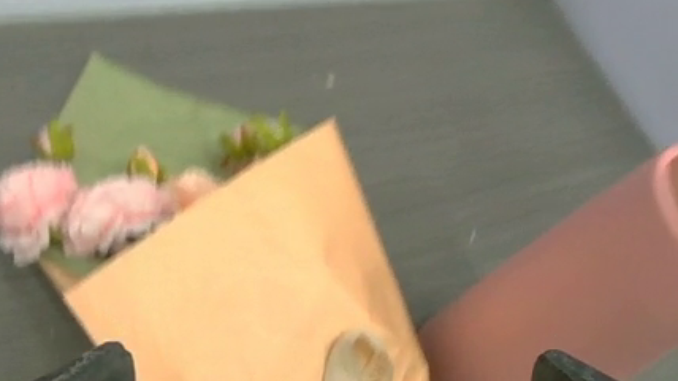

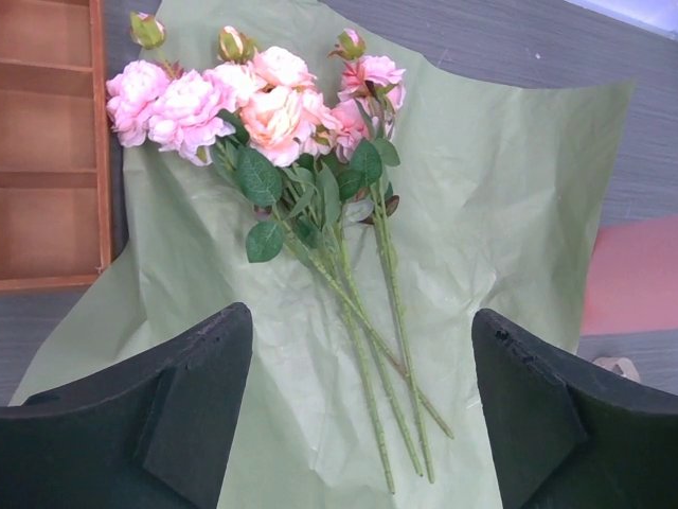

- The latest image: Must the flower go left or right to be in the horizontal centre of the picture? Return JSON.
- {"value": "right"}
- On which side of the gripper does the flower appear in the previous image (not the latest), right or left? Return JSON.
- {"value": "left"}
